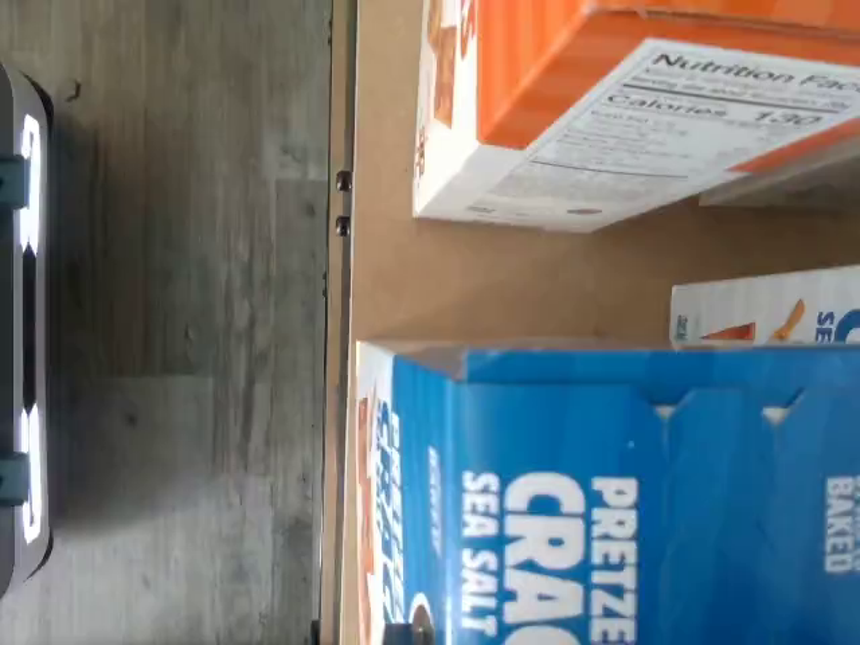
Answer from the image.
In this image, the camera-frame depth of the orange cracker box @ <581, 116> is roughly 16.2 centimeters.
